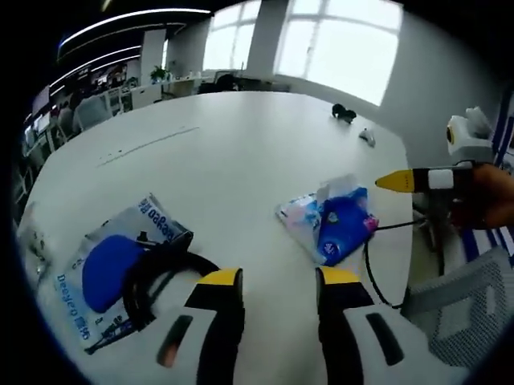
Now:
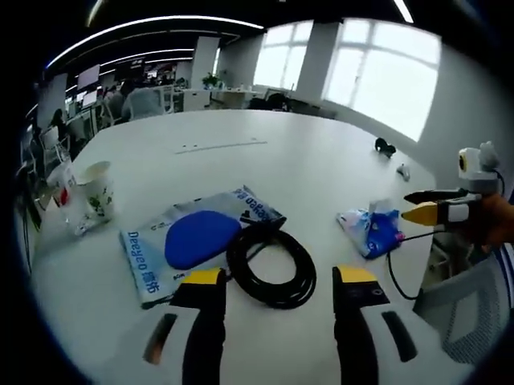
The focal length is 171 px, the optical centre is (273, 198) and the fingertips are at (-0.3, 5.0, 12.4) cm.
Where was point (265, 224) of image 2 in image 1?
[164, 248]
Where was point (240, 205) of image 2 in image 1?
[144, 222]
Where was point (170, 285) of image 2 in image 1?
[96, 331]
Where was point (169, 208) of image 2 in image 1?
[83, 240]
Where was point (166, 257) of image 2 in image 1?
[86, 300]
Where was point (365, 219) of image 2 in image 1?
[312, 214]
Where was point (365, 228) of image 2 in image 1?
[314, 227]
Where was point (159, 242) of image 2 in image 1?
[80, 283]
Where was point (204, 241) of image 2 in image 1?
[111, 276]
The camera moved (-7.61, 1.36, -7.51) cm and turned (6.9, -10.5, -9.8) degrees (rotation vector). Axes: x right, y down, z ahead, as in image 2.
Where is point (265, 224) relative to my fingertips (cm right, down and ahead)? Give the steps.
Match in image 1: (164, 248)
Lens distortion: too large to triangulate
Depth ~ 22.1 cm
Right of the camera ~ -1.1 cm
Down from the camera ~ 3.5 cm
Offset = (right, down, depth) - fingertips = (-1.1, 3.5, 22.1) - (-0.3, 5.0, 12.4) = (-0.8, -1.5, 9.7) cm
Would the fingertips close on that exact spot? no
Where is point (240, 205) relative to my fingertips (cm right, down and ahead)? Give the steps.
Match in image 1: (144, 222)
Lens distortion: too large to triangulate
Depth ~ 25.6 cm
Right of the camera ~ -5.0 cm
Down from the camera ~ 1.2 cm
Offset = (right, down, depth) - fingertips = (-5.0, 1.2, 25.6) - (-0.3, 5.0, 12.4) = (-4.7, -3.8, 13.2) cm
Would the fingertips close on that exact spot? no
